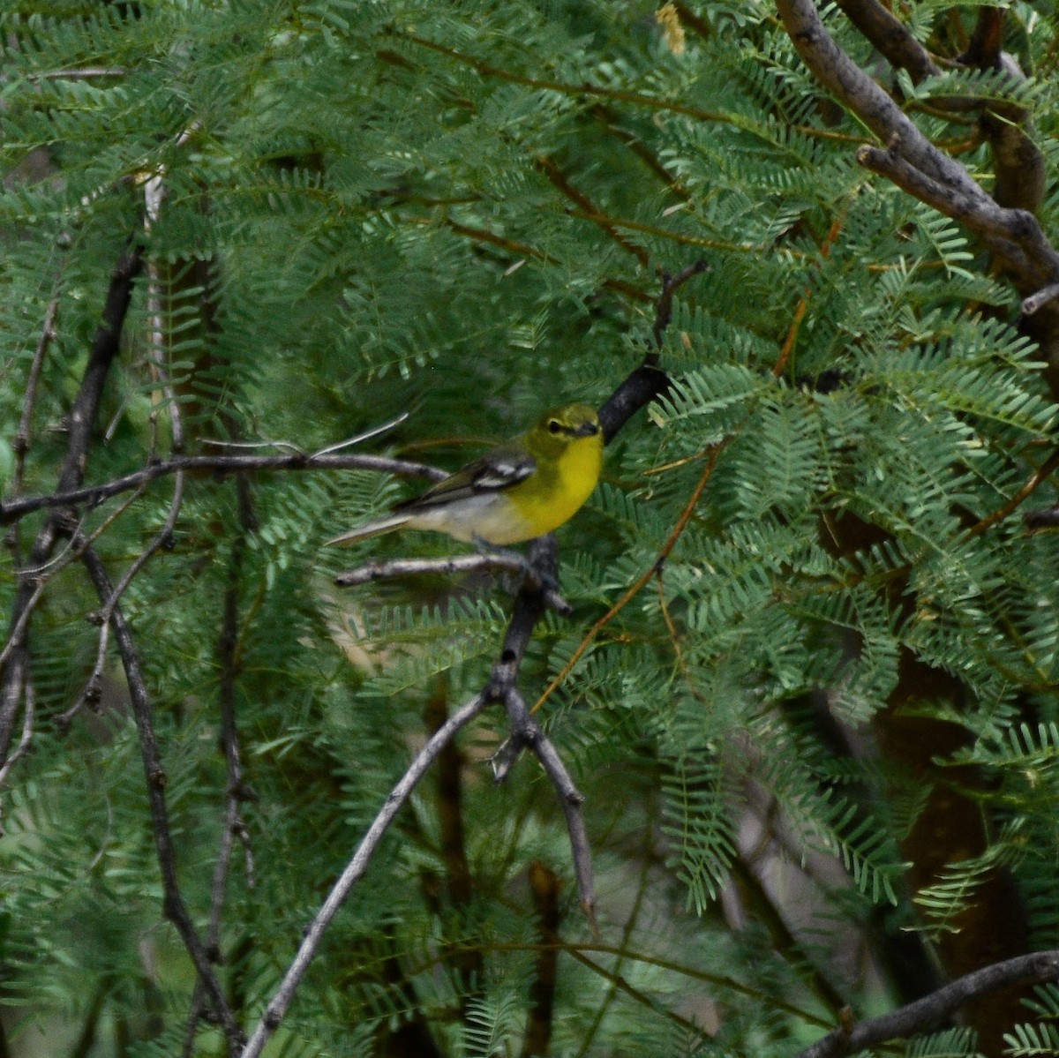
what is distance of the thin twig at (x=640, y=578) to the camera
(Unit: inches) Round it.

29 inches.

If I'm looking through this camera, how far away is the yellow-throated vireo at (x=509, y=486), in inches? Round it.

37 inches.

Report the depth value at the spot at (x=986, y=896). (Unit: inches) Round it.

38 inches.

